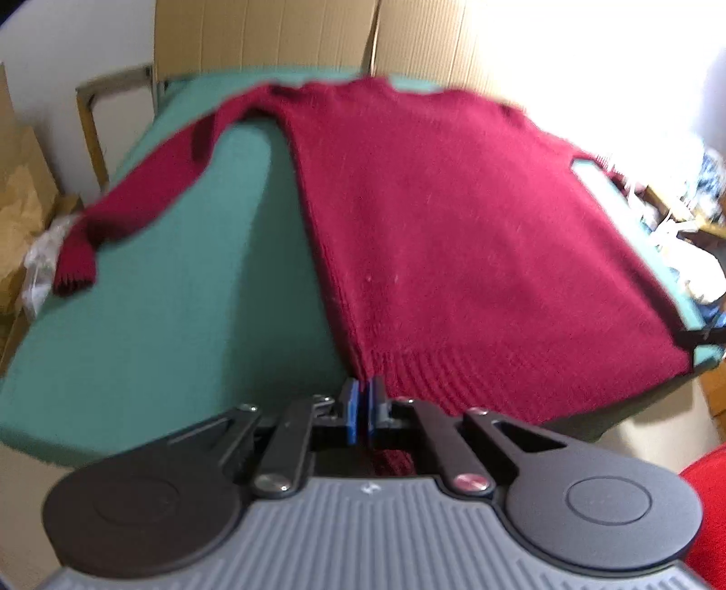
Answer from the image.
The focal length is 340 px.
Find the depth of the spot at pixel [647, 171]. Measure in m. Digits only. 0.679
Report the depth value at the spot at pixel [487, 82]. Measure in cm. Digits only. 57.7
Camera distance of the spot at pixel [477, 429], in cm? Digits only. 8.4
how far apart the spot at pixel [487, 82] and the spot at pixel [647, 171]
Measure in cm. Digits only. 57.1
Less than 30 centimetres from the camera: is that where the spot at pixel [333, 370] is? Yes
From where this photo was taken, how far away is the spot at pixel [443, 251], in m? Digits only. 0.240
